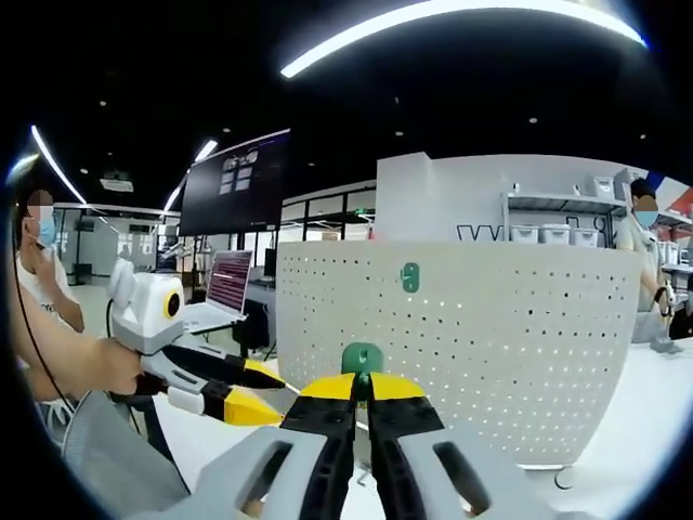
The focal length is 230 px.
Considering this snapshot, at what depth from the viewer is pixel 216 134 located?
2.24 m

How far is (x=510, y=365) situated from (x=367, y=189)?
4.11 m

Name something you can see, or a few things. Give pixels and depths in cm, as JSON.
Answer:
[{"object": "white perforated mounting plate", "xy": [478, 346], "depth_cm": 27.6}, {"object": "green hook assembly", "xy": [362, 359], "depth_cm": 12.6}]

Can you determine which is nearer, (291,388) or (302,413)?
(302,413)

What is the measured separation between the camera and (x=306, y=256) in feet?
1.54

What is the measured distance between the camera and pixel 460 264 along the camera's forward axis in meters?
0.29

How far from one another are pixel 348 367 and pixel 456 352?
0.23 meters

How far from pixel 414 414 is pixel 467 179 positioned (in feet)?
10.04

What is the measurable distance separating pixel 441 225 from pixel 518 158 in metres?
1.41

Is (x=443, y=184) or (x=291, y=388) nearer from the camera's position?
(x=291, y=388)

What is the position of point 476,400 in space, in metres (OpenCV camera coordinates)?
(0.175, 0.200, 0.268)

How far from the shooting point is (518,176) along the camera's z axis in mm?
2153

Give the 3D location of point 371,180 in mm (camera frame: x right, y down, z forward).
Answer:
(225, -1591, 4025)

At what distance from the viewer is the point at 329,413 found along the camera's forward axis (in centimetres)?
6.7

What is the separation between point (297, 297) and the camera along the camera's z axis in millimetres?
490

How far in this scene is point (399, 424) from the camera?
0.06 m

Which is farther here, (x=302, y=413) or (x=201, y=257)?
(x=201, y=257)

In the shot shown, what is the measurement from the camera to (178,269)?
364.6 centimetres
